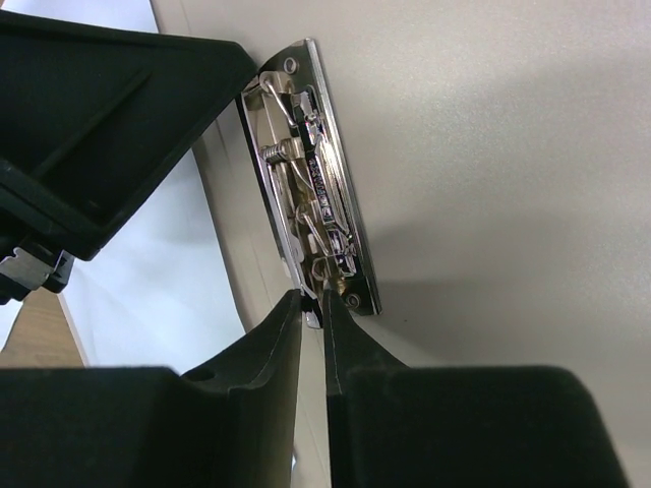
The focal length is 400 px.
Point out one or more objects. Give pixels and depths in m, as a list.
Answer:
- clip (310,173): 0.153 m

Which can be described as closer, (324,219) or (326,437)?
(324,219)

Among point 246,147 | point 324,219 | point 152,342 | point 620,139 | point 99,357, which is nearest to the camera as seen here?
point 620,139

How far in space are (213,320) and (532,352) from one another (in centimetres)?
15.5

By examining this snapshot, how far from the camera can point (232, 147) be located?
0.589 feet

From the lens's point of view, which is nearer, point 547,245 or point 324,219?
point 547,245

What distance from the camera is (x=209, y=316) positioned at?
21.9 cm

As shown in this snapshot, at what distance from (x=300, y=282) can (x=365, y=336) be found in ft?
0.223

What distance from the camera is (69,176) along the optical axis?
0.117m

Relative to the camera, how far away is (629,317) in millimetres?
115

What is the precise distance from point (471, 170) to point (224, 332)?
151 mm

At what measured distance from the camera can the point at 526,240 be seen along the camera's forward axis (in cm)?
12.5

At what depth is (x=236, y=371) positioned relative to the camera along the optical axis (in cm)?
7.7

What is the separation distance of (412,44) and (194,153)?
0.113 m

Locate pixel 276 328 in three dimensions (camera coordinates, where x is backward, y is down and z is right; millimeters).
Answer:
(-104, 21, -13)

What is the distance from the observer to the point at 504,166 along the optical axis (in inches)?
4.82

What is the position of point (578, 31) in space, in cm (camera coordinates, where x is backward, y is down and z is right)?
(-10.4, -5.6, 6.6)

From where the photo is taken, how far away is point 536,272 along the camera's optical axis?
125mm
